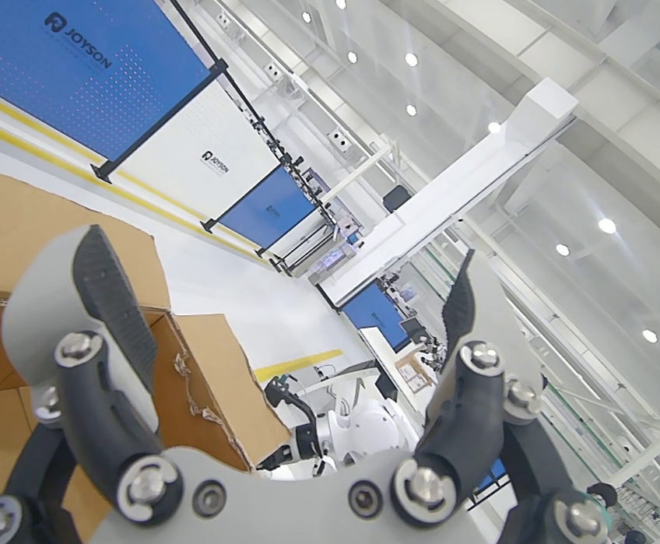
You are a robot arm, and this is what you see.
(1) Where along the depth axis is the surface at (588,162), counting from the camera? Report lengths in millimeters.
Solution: 7510 mm
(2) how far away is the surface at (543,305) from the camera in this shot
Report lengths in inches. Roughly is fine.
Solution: 380 in
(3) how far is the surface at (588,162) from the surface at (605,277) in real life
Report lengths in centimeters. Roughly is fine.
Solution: 302 cm
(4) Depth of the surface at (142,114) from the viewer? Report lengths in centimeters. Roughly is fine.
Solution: 225 cm
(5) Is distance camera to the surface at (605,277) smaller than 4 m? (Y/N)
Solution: N
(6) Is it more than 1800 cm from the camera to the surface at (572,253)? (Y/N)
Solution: N
